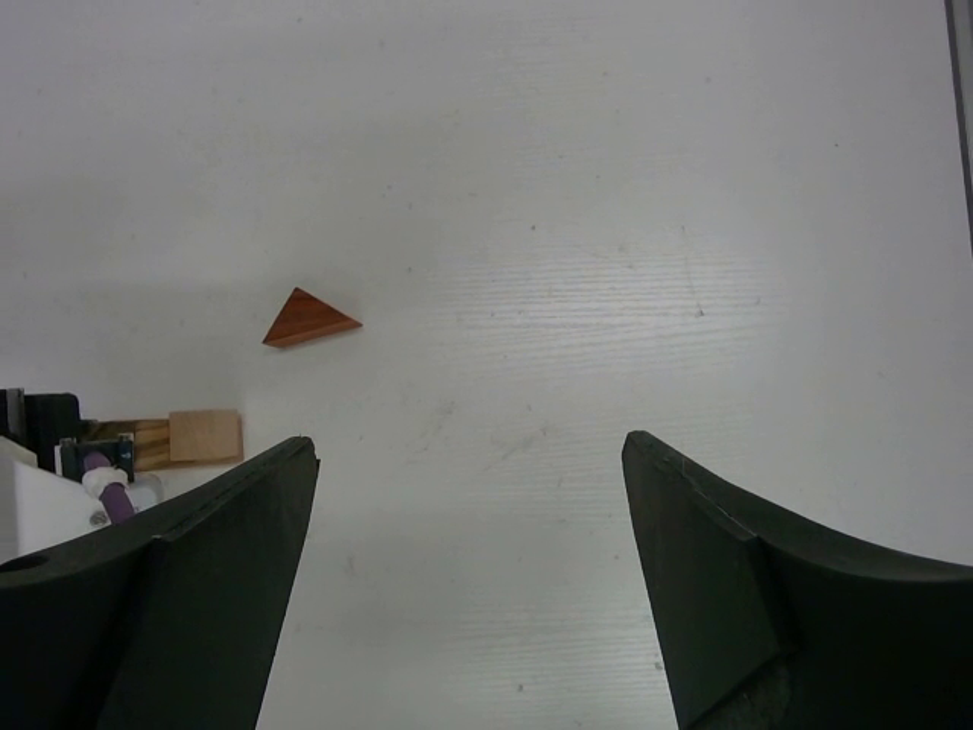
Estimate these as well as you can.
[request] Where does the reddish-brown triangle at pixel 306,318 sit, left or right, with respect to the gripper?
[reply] Left.
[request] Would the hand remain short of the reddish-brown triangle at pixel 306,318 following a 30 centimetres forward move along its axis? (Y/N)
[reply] N.
